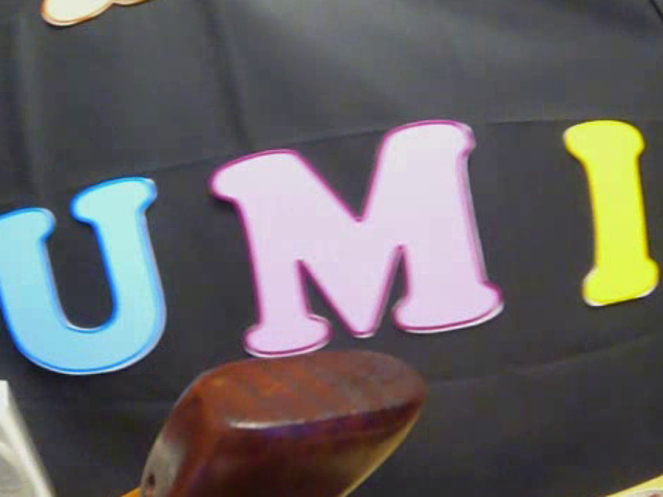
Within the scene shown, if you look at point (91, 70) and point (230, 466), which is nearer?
point (230, 466)

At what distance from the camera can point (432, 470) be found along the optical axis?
0.599 metres

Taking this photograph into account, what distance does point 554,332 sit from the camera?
599mm

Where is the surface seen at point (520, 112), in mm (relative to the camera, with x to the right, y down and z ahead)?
(292, -221, 598)

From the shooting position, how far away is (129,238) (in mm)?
582

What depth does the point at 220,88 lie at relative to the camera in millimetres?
586

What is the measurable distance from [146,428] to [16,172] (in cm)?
50.0

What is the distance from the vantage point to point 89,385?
58.1 cm

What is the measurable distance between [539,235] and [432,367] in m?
0.254

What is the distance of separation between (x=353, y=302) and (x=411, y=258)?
0.330 ft

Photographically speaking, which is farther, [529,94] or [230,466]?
[529,94]

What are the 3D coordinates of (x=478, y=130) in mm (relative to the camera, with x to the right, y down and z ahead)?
(215, -183, 596)

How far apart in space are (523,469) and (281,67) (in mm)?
767

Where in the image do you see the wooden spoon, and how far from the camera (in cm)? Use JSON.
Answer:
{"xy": [264, 458], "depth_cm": 5.2}

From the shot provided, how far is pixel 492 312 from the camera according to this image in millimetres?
597

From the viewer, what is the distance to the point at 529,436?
0.600 m

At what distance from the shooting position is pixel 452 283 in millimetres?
595
